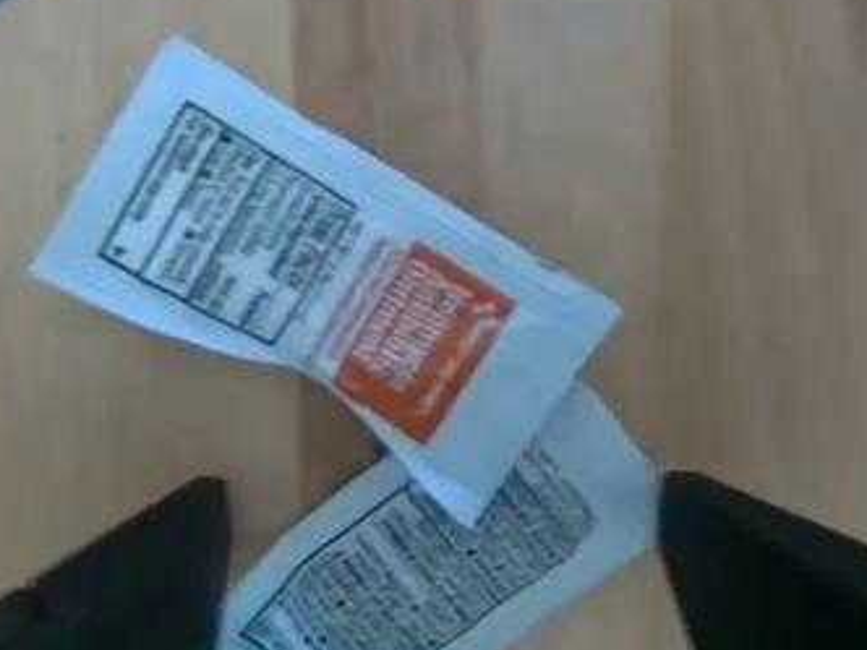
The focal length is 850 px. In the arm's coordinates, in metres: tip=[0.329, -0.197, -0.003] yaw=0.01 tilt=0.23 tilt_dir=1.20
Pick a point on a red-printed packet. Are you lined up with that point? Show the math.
Red-printed packet: pixel (244, 233)
Going straight down, the gripper lands at: (437, 502)
Error right in the image ≈ -0.024 m
Error up in the image ≈ 0.034 m
Image right, in the arm's axes = (cos(yaw), sin(yaw)) = (cos(0.01), sin(0.01)) = (1.000, 0.010)
Image up, in the arm's axes = (-sin(yaw), cos(yaw)) = (-0.010, 1.000)
Move = error right × image right + error up × image up = -0.024 × (1.000, 0.010) + 0.034 × (-0.010, 1.000) = (-0.024, 0.034) m
Target = tip + move = (0.329, -0.197) + (-0.024, 0.034) = (0.305, -0.163) m
Distance to move = √((-0.024)² + 0.034²) = 0.042 m
Lined up (within 0.02 m)? 0.042 ≥ 0.02, so no
